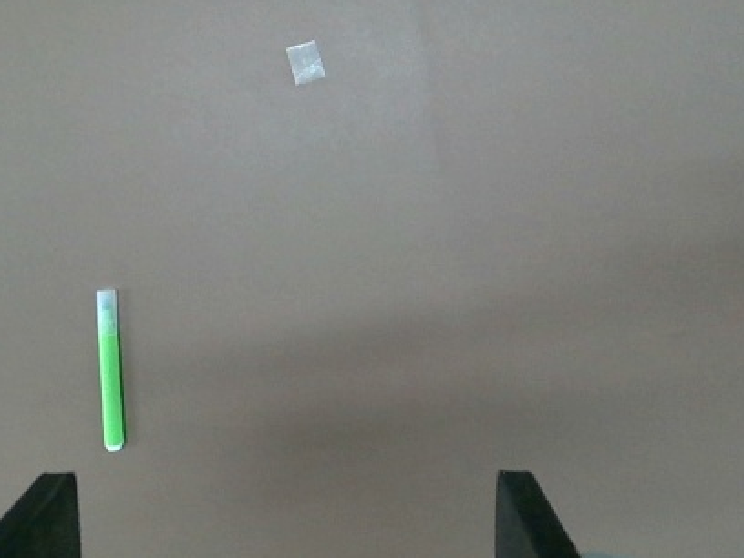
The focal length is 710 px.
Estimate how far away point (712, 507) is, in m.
0.57
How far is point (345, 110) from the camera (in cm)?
55.8
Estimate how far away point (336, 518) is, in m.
0.58
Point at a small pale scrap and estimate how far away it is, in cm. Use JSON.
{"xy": [305, 64], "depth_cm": 55.7}
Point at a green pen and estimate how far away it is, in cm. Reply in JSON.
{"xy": [106, 298], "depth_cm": 57.4}
